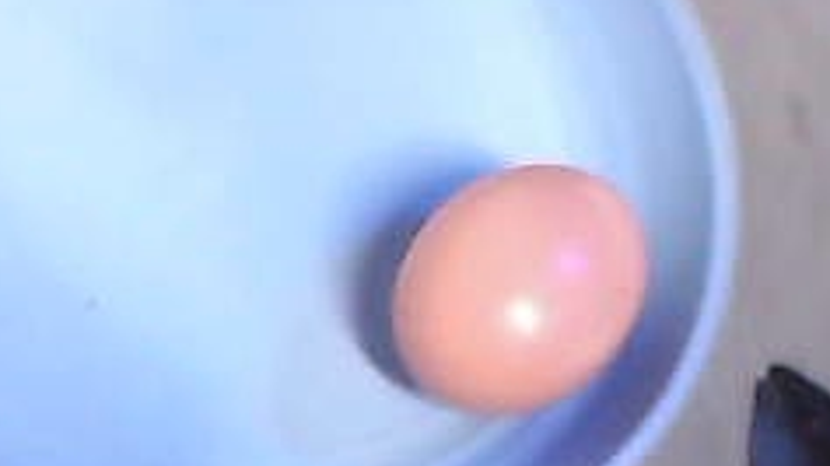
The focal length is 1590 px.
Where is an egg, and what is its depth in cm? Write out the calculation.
Position in the image: (523, 278)
Opposite edges: (393, 289), (646, 289)
Apparent size = 646 - 393 = 253 px
True size ~ 5.2 cm
Depth = focal length * true size / apparent size = 1590 * 5.2 / 253 = 32.7 cm
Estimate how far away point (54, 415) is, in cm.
30.8
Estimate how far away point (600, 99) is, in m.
0.372
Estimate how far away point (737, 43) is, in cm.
48.6
